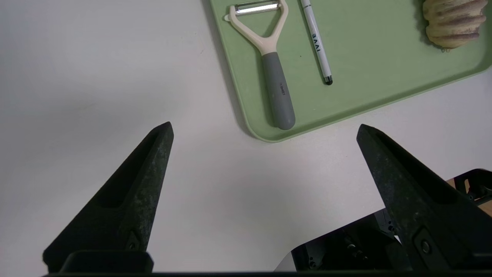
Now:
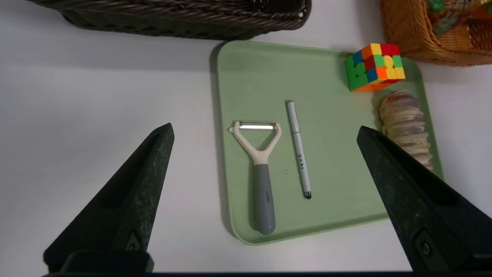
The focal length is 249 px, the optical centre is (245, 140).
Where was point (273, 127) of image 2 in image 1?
[277, 5]
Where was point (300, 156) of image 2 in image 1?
[314, 36]
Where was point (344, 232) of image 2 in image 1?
[372, 114]
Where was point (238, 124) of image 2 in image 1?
[234, 10]
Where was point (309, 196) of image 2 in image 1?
[329, 81]
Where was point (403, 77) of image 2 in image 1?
out of view
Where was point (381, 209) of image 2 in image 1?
[416, 82]
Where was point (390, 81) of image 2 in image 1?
out of view
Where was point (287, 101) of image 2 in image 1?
out of view
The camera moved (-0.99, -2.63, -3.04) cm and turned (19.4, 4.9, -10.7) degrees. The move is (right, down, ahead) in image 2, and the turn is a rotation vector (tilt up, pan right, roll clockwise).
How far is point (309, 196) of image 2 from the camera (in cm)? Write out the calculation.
Match in image 1: (329, 81)
Lens distortion: small
Corrected for the turn = (329, 81) rotated by (-19.4, -4.9, 10.7) degrees = (306, 180)
Shift in y = 180 − 196 = -16 px
Pixels from centre = 180 − 140 = 40 px
Depth = (focal length × move down − pixels from centre × move ahead) / shift = (249 × (-2.63) − 40 × (-3.04)) / (-16) = (-654.87 − (-121.6)) / (-16) = -533.27 / (-16) = 33.3 cm
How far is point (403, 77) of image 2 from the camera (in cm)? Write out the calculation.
Match in image 1: out of view, so can't triangulate
Estimated depth ≈ 36.6 cm
